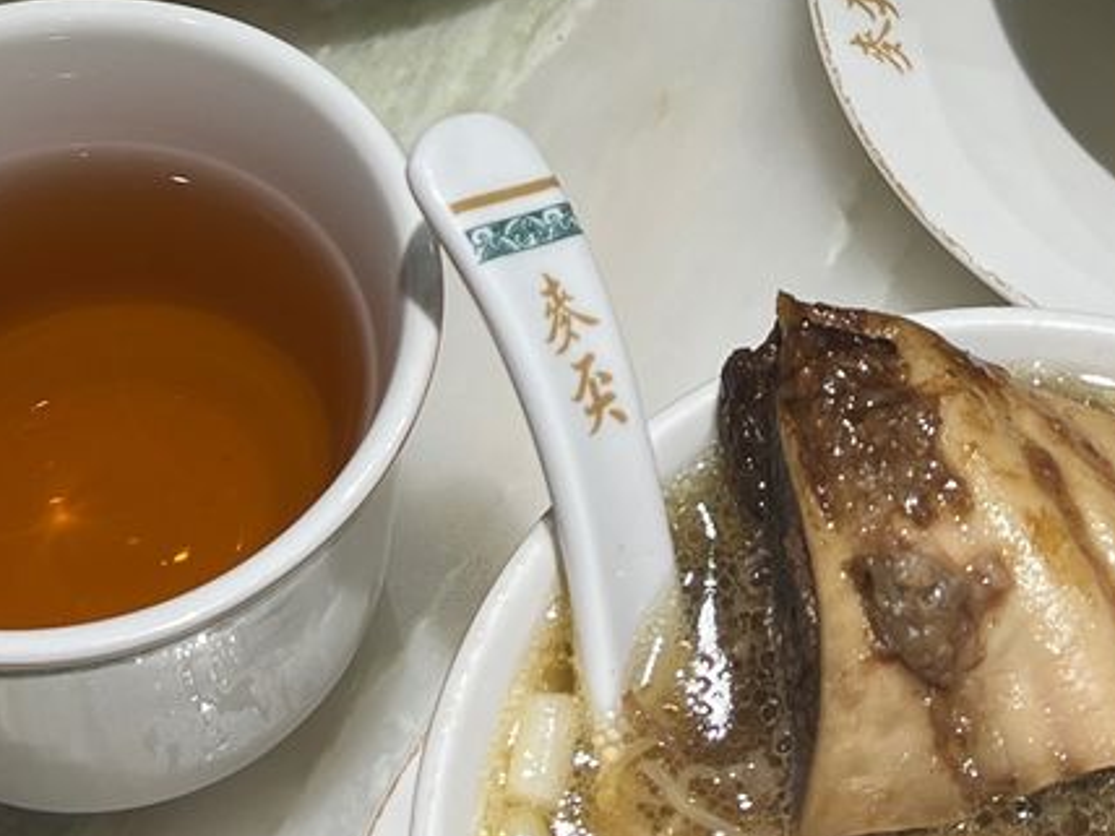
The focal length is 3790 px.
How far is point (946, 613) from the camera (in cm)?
44.2
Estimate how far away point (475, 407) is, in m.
0.541
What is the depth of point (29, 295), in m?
0.497
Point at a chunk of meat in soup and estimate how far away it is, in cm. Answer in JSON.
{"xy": [952, 574], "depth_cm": 44.2}
